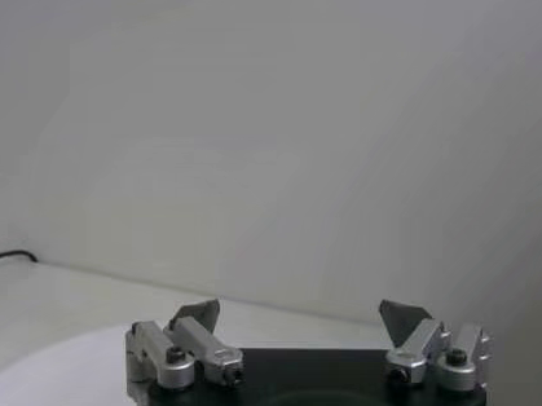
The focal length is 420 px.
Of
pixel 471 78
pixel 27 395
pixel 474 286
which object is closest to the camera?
pixel 27 395

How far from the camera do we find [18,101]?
614 millimetres

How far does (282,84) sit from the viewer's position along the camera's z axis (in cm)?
54.6

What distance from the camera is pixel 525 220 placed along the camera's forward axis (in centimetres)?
53.0

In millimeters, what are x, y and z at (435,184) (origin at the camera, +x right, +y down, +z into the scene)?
(211, -24, 538)

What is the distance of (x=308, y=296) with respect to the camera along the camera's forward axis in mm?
592

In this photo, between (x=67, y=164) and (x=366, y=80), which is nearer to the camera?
(x=366, y=80)

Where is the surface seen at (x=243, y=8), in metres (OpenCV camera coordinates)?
(-0.034, -0.247, 0.541)

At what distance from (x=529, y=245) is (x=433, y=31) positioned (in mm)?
297

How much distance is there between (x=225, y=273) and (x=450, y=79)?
0.390 meters

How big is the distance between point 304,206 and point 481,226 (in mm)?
231

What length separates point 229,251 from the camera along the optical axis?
59.6cm

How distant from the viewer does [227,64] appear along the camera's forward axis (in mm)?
557

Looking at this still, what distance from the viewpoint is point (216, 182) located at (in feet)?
1.909

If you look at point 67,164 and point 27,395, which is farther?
point 67,164

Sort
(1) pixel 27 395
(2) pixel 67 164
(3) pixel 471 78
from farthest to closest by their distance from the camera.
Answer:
1. (2) pixel 67 164
2. (3) pixel 471 78
3. (1) pixel 27 395

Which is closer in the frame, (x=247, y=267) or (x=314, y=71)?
(x=314, y=71)

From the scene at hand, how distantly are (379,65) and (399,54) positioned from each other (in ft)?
0.085

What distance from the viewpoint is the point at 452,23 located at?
50.3 centimetres

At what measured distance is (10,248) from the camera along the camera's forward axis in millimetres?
643

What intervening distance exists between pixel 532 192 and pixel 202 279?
0.454 m

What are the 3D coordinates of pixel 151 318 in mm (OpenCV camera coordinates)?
(-146, 142, 523)

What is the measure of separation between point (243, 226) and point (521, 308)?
38.9cm
